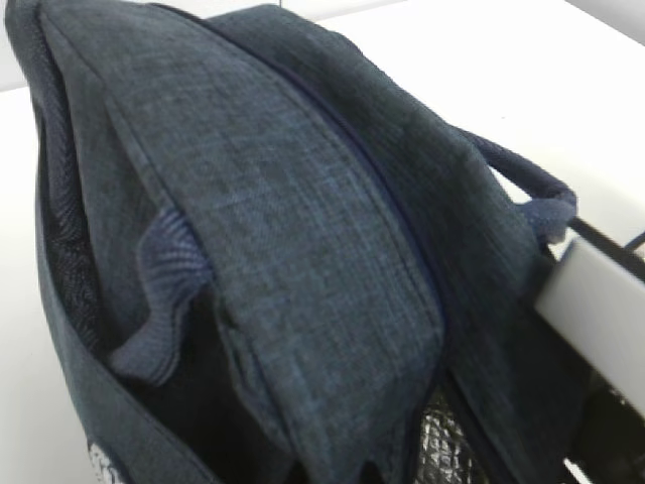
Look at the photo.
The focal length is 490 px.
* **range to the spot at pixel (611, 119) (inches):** 20
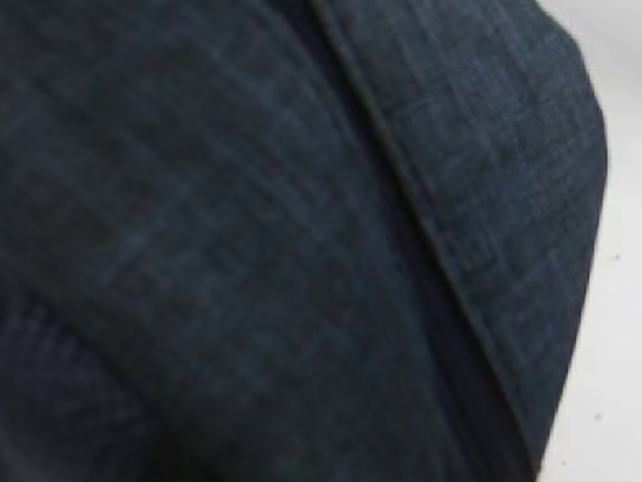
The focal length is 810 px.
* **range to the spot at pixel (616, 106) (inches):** 15
